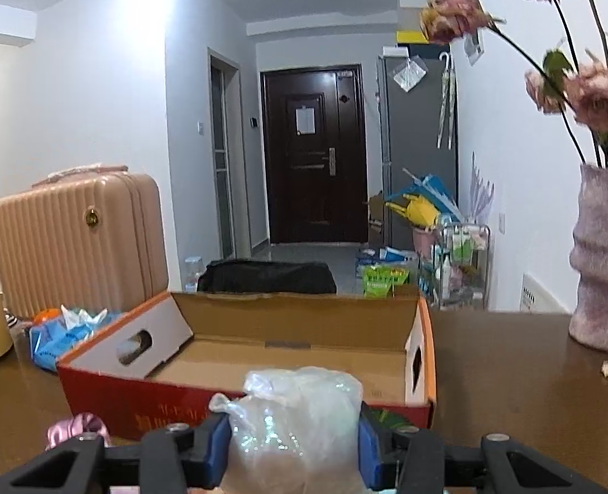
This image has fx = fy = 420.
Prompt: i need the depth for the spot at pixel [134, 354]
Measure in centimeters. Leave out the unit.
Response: 42.1

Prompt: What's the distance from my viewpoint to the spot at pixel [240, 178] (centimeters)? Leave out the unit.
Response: 404.7

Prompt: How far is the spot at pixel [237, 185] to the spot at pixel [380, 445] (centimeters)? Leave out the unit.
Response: 405.3

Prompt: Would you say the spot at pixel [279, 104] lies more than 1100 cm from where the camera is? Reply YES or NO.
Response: NO.

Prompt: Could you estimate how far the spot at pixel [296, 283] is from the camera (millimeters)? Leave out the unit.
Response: 1319

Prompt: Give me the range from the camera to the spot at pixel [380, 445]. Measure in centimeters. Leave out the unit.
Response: 9.3

